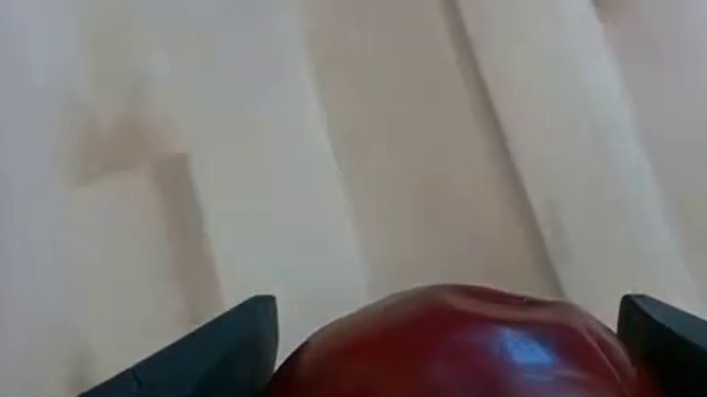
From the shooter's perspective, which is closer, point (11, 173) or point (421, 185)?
point (421, 185)

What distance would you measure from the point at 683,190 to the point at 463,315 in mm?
115

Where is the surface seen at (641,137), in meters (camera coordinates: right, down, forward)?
(0.085, -0.018, 0.163)

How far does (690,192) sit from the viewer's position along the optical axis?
157 mm

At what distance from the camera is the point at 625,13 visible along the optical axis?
17.1 centimetres

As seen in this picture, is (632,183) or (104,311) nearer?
(632,183)

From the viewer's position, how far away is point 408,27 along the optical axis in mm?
182

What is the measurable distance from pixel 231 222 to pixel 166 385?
110mm

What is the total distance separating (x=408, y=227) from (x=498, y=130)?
0.131ft

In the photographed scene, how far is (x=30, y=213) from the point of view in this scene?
192 mm

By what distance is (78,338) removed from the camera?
0.18 m

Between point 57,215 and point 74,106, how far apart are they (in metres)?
0.04

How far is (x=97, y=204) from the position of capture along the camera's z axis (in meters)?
0.19

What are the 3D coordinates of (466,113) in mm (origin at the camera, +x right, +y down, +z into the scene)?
(35, -26, 174)

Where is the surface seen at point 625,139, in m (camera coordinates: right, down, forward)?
(0.080, -0.018, 0.163)

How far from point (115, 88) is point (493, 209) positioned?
127mm

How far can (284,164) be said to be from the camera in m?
0.18

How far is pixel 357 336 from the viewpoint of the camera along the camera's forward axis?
0.264ft

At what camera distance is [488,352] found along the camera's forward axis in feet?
0.24

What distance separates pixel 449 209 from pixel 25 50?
0.495ft
